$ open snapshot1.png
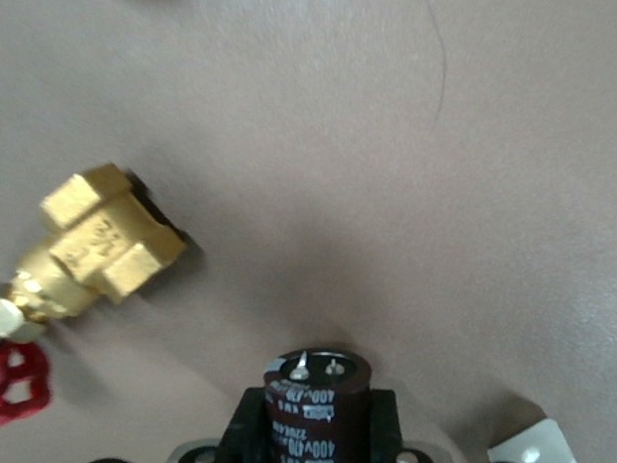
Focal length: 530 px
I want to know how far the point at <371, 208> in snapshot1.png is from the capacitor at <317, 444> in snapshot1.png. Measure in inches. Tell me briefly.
Around 2.7in, point to point.

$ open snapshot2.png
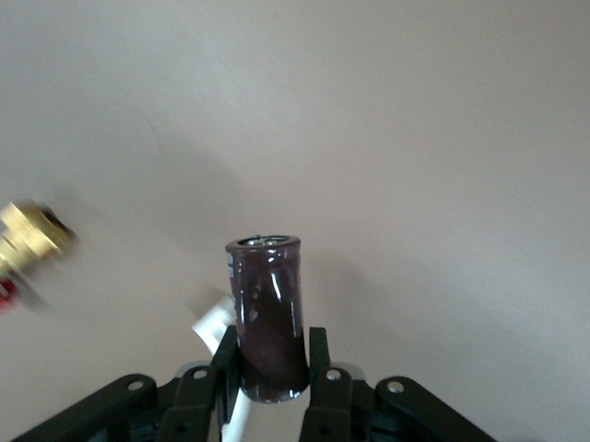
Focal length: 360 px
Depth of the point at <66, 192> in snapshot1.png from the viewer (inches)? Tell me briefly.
About 5.7in from the camera.

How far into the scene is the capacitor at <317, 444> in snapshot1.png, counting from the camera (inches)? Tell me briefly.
About 5.2in.

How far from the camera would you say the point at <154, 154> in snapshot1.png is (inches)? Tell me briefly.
Looks like 6.4in.

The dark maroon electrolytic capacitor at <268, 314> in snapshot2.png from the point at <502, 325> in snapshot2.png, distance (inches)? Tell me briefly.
My estimate is 8.1in.

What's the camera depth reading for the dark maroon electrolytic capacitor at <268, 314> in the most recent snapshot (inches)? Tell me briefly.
Maybe 5.2in.

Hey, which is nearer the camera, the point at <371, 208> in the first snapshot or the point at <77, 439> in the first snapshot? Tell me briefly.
Pretty sure it's the point at <371, 208> in the first snapshot.

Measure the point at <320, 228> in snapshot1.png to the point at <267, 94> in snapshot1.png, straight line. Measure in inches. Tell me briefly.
They're about 1.7in apart.

